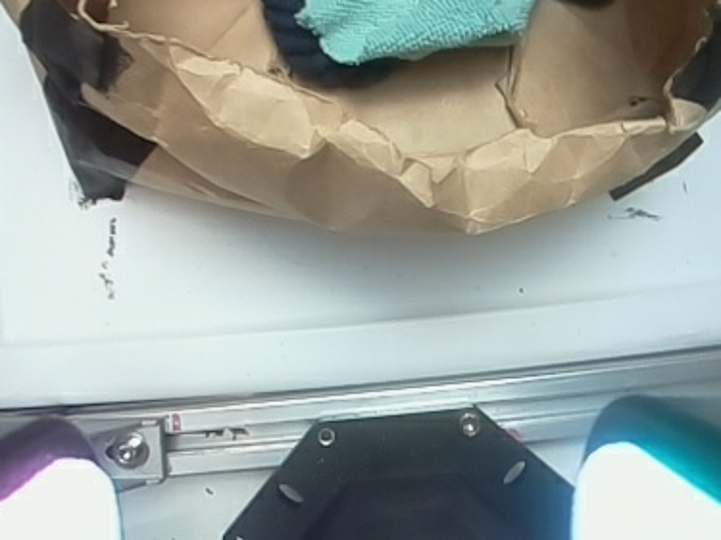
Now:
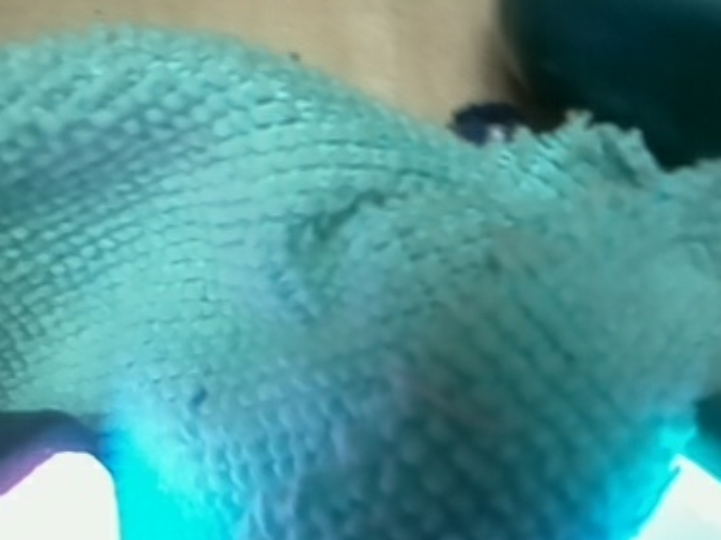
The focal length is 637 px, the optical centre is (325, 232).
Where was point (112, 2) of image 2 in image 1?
out of view
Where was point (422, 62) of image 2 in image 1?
out of view
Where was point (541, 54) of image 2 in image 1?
out of view
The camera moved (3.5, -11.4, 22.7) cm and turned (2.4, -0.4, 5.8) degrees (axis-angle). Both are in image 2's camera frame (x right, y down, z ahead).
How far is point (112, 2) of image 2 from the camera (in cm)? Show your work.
In image 1: out of view, so can't triangulate
Estimated depth ≈ 7.6 cm
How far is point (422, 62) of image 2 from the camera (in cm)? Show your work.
In image 1: out of view, so can't triangulate
Estimated depth ≈ 7.3 cm
